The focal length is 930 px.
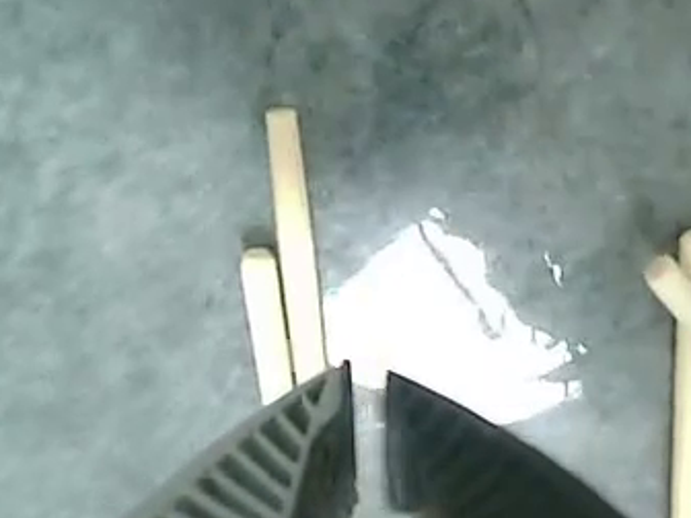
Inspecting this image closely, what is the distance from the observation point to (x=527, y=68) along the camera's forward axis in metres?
0.138

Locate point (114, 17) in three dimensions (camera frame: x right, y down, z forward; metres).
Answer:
(-0.033, -0.035, 0.138)

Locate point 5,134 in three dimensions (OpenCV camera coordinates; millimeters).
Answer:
(-51, -19, 147)

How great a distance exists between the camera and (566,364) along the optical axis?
161mm

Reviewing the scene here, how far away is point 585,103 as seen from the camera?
140mm

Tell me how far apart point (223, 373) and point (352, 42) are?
63mm

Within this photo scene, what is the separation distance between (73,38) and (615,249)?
0.296 ft

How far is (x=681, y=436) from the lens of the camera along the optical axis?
0.164 meters

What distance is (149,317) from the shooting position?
0.160 meters

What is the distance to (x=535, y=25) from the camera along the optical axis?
0.442 ft

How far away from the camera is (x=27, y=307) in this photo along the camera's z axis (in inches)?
6.30

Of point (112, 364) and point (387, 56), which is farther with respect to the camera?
point (112, 364)

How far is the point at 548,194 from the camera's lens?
0.147 m

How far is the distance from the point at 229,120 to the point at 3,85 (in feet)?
0.109

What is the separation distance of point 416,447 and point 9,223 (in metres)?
0.077

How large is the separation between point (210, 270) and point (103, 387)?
1.20 inches

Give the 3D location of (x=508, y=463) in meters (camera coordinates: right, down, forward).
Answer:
(0.019, 0.024, 0.107)

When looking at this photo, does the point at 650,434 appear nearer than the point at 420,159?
No

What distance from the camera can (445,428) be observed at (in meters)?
0.117
